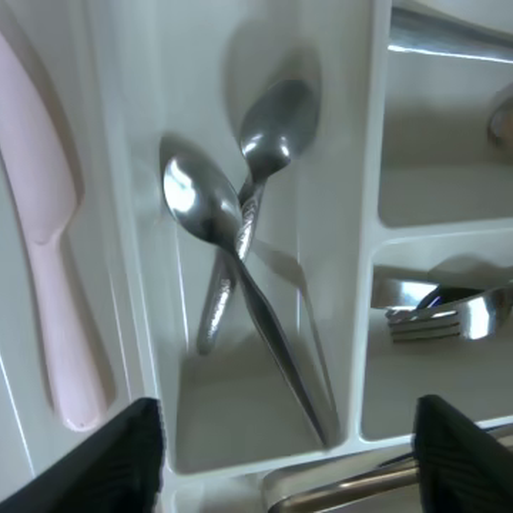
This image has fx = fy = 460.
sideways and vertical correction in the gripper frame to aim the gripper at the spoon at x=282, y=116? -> left: 0.1 inches and up: 1.6 inches
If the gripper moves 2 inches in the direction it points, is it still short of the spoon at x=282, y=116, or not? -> yes
